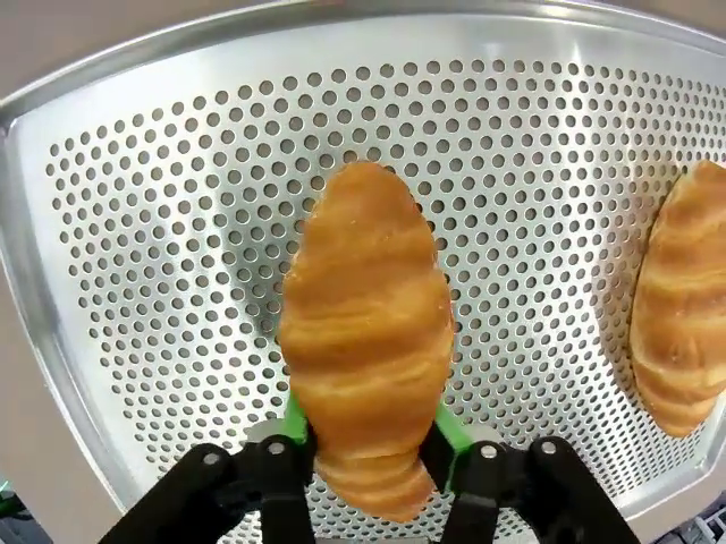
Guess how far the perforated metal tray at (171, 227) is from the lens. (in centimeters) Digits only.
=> 13.7
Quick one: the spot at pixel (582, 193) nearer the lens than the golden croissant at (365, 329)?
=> no
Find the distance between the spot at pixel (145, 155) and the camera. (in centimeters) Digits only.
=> 12.8
